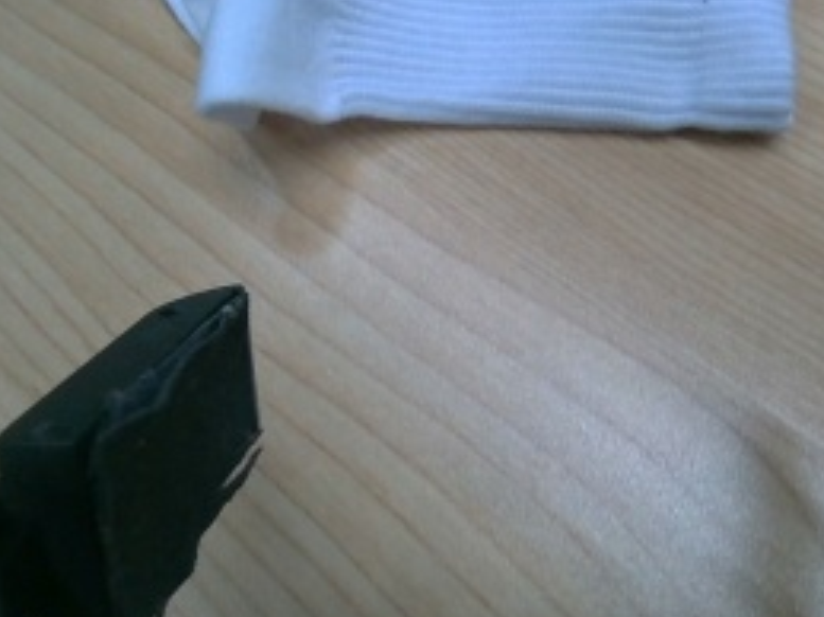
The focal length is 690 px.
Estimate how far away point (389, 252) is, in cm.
14.9
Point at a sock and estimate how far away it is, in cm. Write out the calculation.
Position in the image: (475, 11)
Edge pixels: (176, 12), (787, 12)
Span in the image = 787 - 176 = 611 px
True span ~ 15.5 cm
Depth = focal length * true span / span in the image = 690 * 15.5 / 611 = 17.5 cm
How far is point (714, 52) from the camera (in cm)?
15.3
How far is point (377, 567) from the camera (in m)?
0.120
